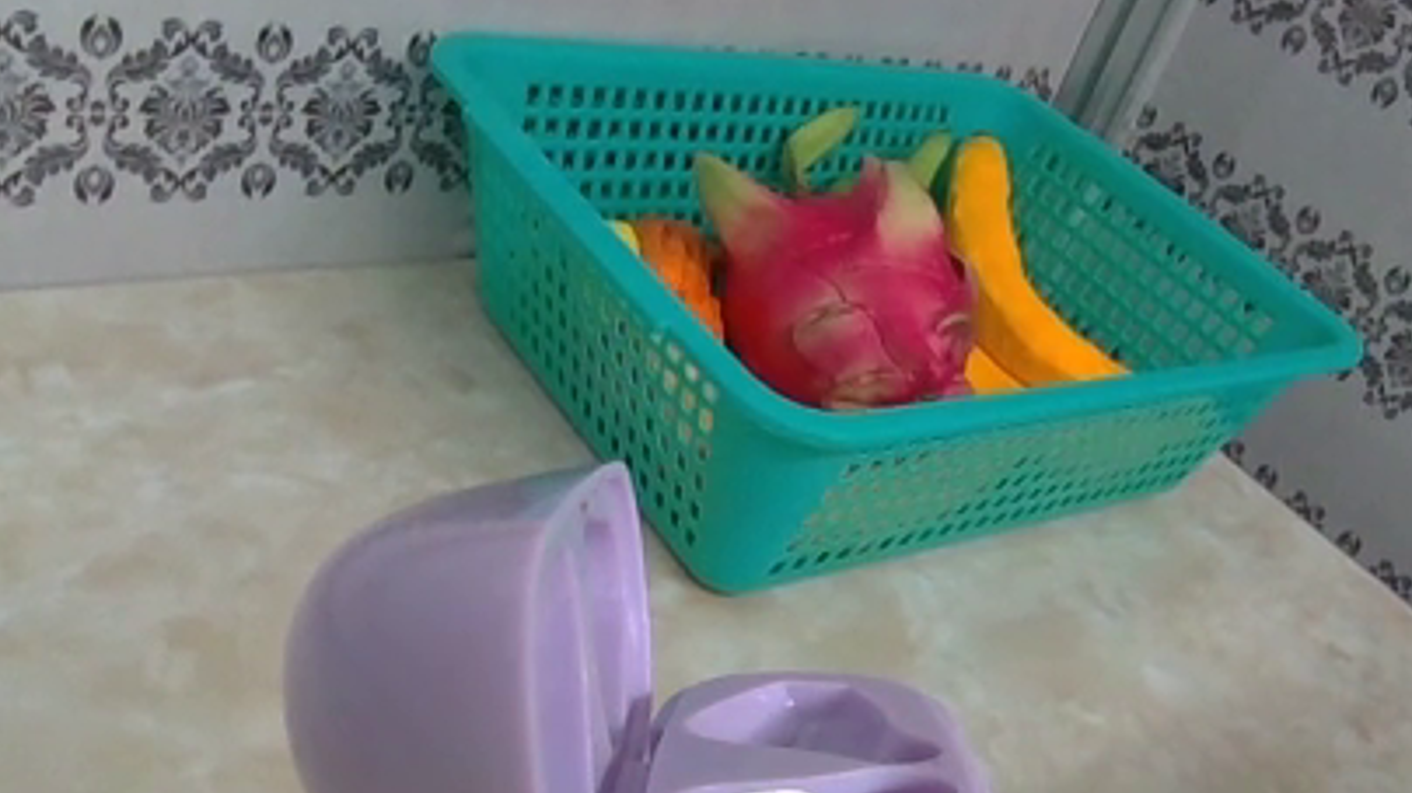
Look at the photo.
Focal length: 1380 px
Which is the closer of the two, the domed lid at pixel column 470, row 648 or the teal basket at pixel column 767, row 490? domed lid
Grasp planning: width of the teal basket at pixel column 767, row 490, in centimeters? Digits only. 35.9
Between the domed lid at pixel column 470, row 648 and the teal basket at pixel column 767, row 490, how far is it, in centimeters? Digits only. 37.6
